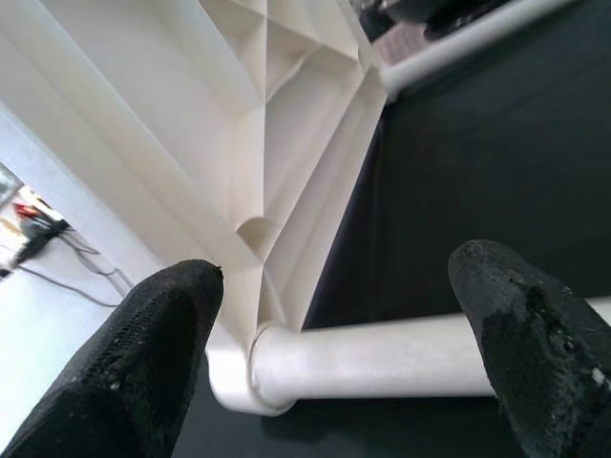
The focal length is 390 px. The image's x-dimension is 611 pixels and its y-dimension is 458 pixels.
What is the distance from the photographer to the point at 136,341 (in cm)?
6.3

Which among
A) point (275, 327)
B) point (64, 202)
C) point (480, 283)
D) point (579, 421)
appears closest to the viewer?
point (579, 421)

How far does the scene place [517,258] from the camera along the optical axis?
3.26 inches

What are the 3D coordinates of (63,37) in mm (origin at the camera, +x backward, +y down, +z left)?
(-140, -68, 88)

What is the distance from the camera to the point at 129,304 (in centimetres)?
7.2

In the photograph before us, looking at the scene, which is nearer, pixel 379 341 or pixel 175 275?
pixel 175 275

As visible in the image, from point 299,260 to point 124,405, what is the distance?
0.18 metres

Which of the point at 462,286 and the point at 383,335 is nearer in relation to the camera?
the point at 462,286

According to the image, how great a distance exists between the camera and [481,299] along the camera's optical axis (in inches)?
3.32

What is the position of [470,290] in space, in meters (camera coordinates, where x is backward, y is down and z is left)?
(-0.090, 0.015, -0.039)

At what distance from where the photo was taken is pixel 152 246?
14.2 centimetres

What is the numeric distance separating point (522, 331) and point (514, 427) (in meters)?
0.02

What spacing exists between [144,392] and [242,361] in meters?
0.13

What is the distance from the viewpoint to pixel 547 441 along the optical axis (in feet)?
0.21

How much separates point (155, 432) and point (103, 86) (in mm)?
132

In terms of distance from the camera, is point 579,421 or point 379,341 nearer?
point 579,421

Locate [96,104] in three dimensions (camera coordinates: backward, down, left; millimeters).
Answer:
(-143, -45, 78)

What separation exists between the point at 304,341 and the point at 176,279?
0.392 feet

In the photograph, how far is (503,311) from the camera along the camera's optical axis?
75 mm

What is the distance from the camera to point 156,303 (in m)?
0.07

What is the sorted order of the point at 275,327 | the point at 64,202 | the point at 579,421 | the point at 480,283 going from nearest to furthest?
the point at 579,421 → the point at 480,283 → the point at 64,202 → the point at 275,327

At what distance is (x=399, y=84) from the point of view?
43.9 cm
